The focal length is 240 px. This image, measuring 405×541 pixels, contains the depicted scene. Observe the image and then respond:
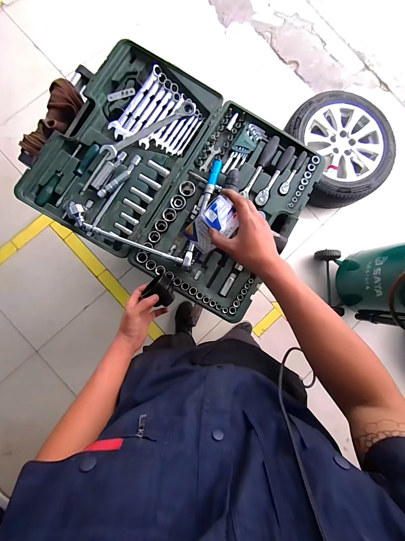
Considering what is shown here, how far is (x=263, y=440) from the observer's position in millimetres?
286

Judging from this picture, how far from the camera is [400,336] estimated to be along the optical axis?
155.8cm

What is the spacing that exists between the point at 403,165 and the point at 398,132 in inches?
9.40

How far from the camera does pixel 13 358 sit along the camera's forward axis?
1407 mm

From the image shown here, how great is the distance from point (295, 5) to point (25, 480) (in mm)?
2581

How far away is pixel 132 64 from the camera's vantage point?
27.40 inches

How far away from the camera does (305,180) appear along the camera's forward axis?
0.678m

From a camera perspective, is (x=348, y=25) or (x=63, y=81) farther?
(x=348, y=25)

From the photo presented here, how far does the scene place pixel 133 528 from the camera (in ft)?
0.600

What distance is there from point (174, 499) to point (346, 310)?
151.8 cm

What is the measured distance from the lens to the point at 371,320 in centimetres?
127.6

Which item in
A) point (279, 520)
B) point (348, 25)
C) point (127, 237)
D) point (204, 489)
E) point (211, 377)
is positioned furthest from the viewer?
point (348, 25)

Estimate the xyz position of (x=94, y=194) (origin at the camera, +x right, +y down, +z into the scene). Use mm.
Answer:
(-288, -204, 653)

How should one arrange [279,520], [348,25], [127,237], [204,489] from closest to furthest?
1. [279,520]
2. [204,489]
3. [127,237]
4. [348,25]

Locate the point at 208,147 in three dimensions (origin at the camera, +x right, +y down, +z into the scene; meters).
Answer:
(0.016, -0.343, 0.682)

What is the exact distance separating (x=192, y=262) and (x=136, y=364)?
0.928 feet

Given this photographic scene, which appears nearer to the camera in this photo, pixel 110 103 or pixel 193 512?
pixel 193 512

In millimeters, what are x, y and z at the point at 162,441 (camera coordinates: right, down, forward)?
(-42, 180, 259)

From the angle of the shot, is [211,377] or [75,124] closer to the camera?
[211,377]

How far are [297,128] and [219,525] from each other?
5.396 ft

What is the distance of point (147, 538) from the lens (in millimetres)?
180

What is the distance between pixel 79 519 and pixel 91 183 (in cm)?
65.3

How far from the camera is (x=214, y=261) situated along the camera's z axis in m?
0.658
